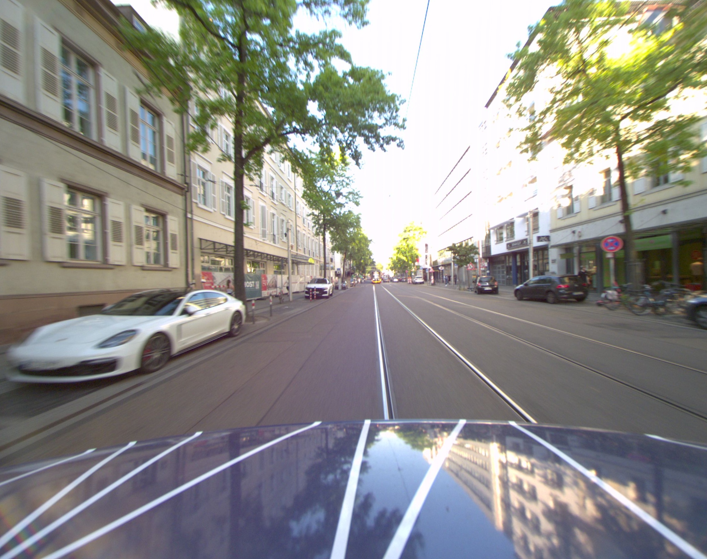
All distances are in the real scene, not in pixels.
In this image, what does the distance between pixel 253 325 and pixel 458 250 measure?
23.3m

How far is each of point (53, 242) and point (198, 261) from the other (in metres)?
6.69

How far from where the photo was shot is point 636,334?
6912mm

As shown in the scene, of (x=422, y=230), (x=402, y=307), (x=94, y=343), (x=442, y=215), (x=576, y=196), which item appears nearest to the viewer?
(x=94, y=343)

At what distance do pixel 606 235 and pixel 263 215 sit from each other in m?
24.0

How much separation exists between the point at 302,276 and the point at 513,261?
23.1m

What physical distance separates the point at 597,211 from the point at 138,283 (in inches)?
948

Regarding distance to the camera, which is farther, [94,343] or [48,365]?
[94,343]

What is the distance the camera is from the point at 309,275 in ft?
134

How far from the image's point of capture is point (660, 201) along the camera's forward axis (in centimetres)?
1256

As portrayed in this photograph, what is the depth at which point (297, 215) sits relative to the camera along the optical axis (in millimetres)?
35565

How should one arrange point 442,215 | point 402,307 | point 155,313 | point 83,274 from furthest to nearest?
point 442,215 → point 402,307 → point 83,274 → point 155,313

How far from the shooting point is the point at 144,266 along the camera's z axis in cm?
1189

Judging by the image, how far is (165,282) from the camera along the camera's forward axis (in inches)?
514

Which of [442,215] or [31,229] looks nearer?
[31,229]

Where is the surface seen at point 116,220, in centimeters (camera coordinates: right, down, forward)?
(-850, -214, 1067)

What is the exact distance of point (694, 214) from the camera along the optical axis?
36.2ft

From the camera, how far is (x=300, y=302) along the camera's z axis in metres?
20.1

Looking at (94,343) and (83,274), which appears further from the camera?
(83,274)

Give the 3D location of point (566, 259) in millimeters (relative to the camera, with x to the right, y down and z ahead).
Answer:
(15786, -1442, 19800)

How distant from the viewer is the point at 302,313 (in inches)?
568

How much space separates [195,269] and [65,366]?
11.6 metres

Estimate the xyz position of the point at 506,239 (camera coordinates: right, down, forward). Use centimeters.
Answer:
(1584, -412, 2799)
